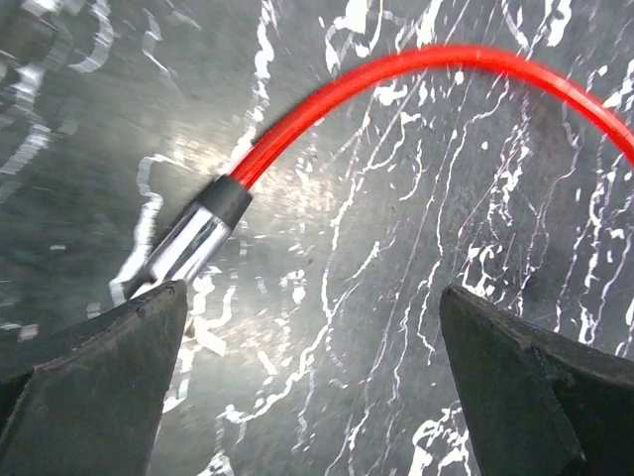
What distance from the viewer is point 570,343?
9.2 centimetres

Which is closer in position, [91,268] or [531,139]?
[91,268]

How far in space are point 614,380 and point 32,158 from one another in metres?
0.230

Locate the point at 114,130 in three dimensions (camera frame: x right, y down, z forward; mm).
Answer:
(-99, -53, 209)

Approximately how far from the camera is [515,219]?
312 millimetres

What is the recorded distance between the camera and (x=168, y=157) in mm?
220

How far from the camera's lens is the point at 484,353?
0.110 meters

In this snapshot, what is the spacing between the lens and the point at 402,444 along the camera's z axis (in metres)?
0.302

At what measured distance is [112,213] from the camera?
0.214 m

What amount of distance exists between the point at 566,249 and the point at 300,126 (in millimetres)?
239

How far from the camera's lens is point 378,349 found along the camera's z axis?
0.928 feet

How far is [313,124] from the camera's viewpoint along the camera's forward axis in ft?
0.804

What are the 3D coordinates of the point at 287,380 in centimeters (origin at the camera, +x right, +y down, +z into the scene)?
(-1.8, 8.7, 26.2)

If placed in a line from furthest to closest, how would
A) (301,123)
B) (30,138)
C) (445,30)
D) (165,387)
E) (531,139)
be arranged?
(531,139) > (445,30) > (301,123) > (30,138) > (165,387)

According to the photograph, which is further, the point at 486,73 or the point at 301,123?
the point at 486,73

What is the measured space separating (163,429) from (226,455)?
1.65 inches

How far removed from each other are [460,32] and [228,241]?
197 millimetres

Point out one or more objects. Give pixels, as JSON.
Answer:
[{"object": "red cable", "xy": [540, 84]}]
